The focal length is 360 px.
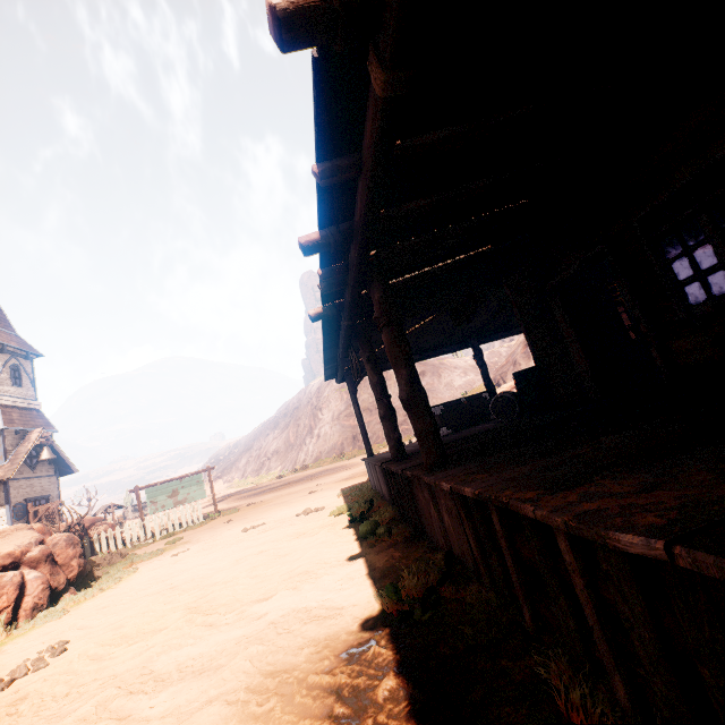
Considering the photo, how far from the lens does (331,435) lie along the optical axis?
44094 millimetres

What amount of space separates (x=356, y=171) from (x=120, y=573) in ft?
35.5

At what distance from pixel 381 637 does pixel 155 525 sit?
15.3 m

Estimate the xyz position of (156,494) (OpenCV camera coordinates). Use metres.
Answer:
(-9.13, 5.86, 16.09)

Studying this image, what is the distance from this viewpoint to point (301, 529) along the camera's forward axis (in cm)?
816

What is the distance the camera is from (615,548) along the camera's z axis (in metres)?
1.30

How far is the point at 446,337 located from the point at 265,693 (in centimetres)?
993

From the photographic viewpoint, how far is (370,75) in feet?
6.91

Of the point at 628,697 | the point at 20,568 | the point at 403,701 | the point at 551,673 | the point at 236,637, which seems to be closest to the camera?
the point at 628,697

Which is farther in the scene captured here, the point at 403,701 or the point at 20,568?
the point at 20,568

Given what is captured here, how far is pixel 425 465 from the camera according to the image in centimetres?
429

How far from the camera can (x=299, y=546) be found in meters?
6.72

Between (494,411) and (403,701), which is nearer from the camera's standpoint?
(403,701)

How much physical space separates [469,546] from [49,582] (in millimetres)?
9369

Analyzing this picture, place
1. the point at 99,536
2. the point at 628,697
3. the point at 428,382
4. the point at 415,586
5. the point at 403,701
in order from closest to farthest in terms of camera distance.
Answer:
the point at 628,697 → the point at 403,701 → the point at 415,586 → the point at 99,536 → the point at 428,382

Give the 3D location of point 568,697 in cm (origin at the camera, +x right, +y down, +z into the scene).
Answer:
(104, 170, 184)

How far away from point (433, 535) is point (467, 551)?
4.12ft

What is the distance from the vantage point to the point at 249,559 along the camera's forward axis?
22.8 feet

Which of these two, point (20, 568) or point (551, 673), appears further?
point (20, 568)

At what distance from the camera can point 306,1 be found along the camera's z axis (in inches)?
66.5

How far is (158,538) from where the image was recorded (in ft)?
48.3

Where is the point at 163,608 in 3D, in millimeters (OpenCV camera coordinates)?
(-2974, 3685, 5422)

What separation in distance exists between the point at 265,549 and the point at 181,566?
233 centimetres
